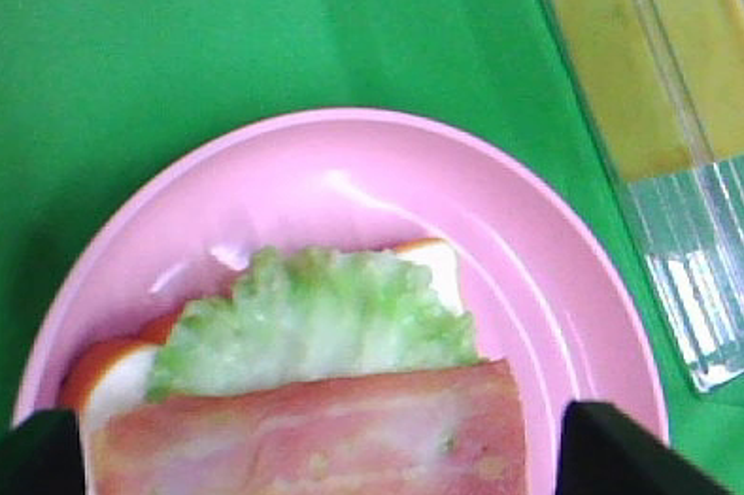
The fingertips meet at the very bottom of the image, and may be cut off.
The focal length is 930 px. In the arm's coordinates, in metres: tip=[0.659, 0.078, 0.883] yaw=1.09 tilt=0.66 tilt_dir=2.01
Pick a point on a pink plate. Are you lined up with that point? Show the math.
Pink plate: pixel (352, 178)
Going straight down, the gripper lands at: (95, 418)
Error right in the image ≈ 0.082 m
Error up in the image ≈ 0.071 m
Image right, in the arm's axes = (cos(yaw), sin(yaw)) = (cos(1.09), sin(1.09)) = (0.462, 0.887)
Image up, in the arm's axes = (-sin(yaw), cos(yaw)) = (-0.887, 0.462)
Move = error right × image right + error up × image up = 0.082 × (0.462, 0.887) + 0.071 × (-0.887, 0.462) = (-0.025, 0.106) m
New position = tip + move = (0.659, 0.078) + (-0.025, 0.106) = (0.634, 0.184) m
Distance to move = √((-0.025)² + 0.106²) = 0.109 m
Lined up (within 0.02 m)? 0.109 ≥ 0.02, so no
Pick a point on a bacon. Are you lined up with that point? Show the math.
Bacon: pixel (210, 484)
Going straight down, the gripper lands at: (95, 418)
Error right in the image ≈ 0.029 m
Error up in the image ≈ -0.017 m
Image right, in the arm's axes = (cos(yaw), sin(yaw)) = (cos(1.09), sin(1.09)) = (0.462, 0.887)
Image up, in the arm's axes = (-sin(yaw), cos(yaw)) = (-0.887, 0.462)
Move = error right × image right + error up × image up = 0.029 × (0.462, 0.887) + (-0.017) × (-0.887, 0.462) = (0.028, 0.018) m
New position = tip + move = (0.659, 0.078) + (0.028, 0.018) = (0.687, 0.096) m
Distance to move = √(0.028² + 0.018²) = 0.033 m
Lined up (within 0.02 m)? 0.033 ≥ 0.02, so no
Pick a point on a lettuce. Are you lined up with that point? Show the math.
Lettuce: pixel (310, 314)
Going straight down, the gripper lands at: (95, 418)
Error right in the image ≈ 0.060 m
Error up in the image ≈ 0.027 m
Image right, in the arm's axes = (cos(yaw), sin(yaw)) = (cos(1.09), sin(1.09)) = (0.462, 0.887)
Image up, in the arm's axes = (-sin(yaw), cos(yaw)) = (-0.887, 0.462)
Move = error right × image right + error up × image up = 0.060 × (0.462, 0.887) + 0.027 × (-0.887, 0.462) = (0.004, 0.066) m
New position = tip + move = (0.659, 0.078) + (0.004, 0.066) = (0.663, 0.144) m
Distance to move = √(0.004² + 0.066²) = 0.066 m
Lined up (within 0.02 m)? 0.066 ≥ 0.02, so no
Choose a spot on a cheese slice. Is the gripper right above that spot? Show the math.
Cheese slice: pixel (658, 131)
Going straight down, the gripper lands at: (95, 418)
Error right in the image ≈ 0.196 m
Error up in the image ≈ 0.096 m
Image right, in the arm's axes = (cos(yaw), sin(yaw)) = (cos(1.09), sin(1.09)) = (0.462, 0.887)
Image up, in the arm's axes = (-sin(yaw), cos(yaw)) = (-0.887, 0.462)
Move = error right × image right + error up × image up = 0.196 × (0.462, 0.887) + 0.096 × (-0.887, 0.462) = (0.005, 0.218) m
New position = tip + move = (0.659, 0.078) + (0.005, 0.218) = (0.664, 0.296) m
Distance to move = √(0.005² + 0.218²) = 0.218 m
Lined up (within 0.02 m)? 0.218 ≥ 0.02, so no
